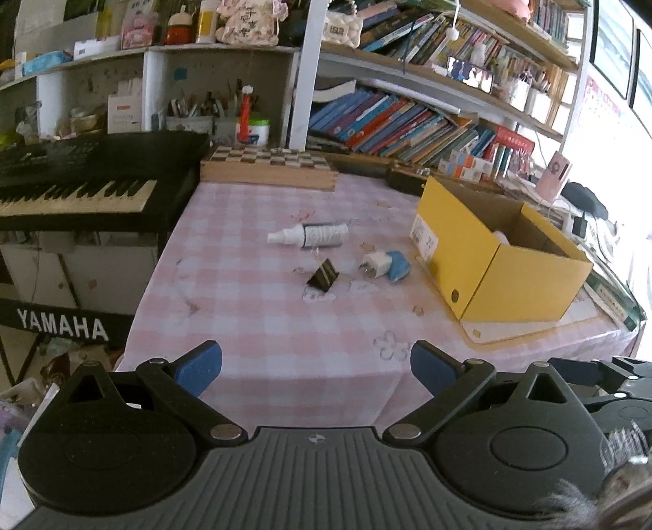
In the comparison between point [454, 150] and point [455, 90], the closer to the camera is point [455, 90].
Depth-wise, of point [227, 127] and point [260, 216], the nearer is point [260, 216].
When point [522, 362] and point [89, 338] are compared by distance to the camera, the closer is point [522, 362].
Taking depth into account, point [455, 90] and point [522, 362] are 0.750 m apart.
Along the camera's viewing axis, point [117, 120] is 0.643 m out.
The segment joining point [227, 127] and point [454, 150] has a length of 0.685 m.
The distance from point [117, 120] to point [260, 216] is 0.592 m.
